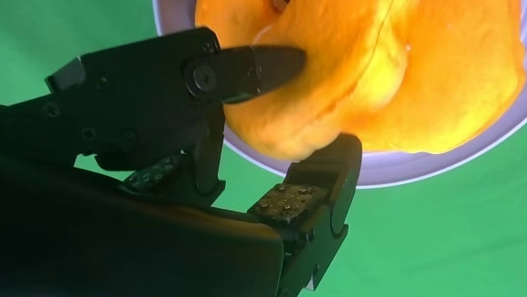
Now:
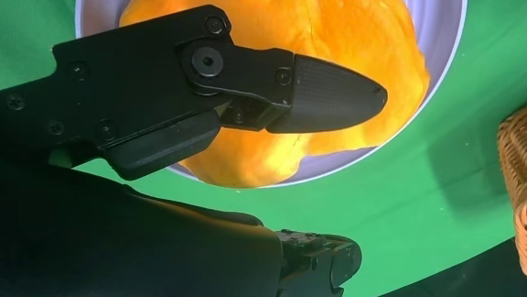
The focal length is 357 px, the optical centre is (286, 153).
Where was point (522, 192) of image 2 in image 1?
out of view
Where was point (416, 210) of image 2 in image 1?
out of view
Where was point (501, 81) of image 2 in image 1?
out of view
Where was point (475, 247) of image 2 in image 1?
out of view
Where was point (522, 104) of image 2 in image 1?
out of view
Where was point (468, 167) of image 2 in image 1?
out of view
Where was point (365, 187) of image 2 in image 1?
[467, 209]
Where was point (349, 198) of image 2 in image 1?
[444, 220]
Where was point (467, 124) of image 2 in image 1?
out of view
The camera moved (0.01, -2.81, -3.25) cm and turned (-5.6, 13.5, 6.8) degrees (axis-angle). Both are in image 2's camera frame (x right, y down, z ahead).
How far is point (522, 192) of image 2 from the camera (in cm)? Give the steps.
In image 1: out of view, so can't triangulate
Estimated depth ~ 23.8 cm
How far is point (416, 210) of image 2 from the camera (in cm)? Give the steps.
In image 1: out of view, so can't triangulate
Estimated depth ~ 36.2 cm
